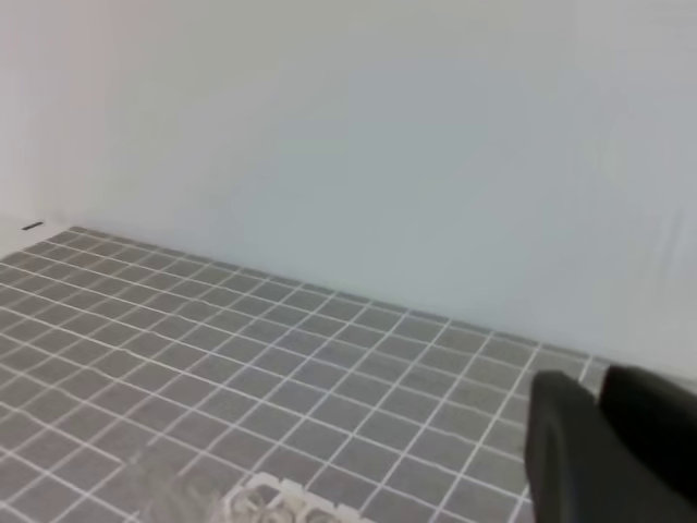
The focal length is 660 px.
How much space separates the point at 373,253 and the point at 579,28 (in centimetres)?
29.9

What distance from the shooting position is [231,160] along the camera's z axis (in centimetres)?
76.4

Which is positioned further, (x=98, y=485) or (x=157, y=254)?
(x=157, y=254)

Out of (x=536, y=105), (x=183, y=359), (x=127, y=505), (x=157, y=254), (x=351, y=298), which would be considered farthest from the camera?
(x=157, y=254)

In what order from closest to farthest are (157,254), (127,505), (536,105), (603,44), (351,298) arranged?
1. (127,505)
2. (603,44)
3. (536,105)
4. (351,298)
5. (157,254)

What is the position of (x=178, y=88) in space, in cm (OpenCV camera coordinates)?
(-18.0, -21.7, 75.7)

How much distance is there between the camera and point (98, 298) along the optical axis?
770 mm

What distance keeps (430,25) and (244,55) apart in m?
0.211

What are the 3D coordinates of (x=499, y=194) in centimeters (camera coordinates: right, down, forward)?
(15.0, -7.9, 61.4)

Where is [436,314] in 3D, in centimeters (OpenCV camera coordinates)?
(10.7, 3.7, 70.9)

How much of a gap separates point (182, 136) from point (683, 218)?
1.764 feet

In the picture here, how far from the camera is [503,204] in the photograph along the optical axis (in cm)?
61.6

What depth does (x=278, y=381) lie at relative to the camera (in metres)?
0.607

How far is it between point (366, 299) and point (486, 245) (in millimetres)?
158

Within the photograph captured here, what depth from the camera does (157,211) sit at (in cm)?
87.0

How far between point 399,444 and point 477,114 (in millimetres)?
294

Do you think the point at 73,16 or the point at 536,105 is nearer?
the point at 536,105

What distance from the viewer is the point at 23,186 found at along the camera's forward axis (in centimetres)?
99.8

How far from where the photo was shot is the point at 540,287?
63.5 cm

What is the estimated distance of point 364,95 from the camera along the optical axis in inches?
25.19

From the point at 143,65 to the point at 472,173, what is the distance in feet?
1.341

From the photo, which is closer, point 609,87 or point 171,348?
point 609,87

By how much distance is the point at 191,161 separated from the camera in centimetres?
79.9
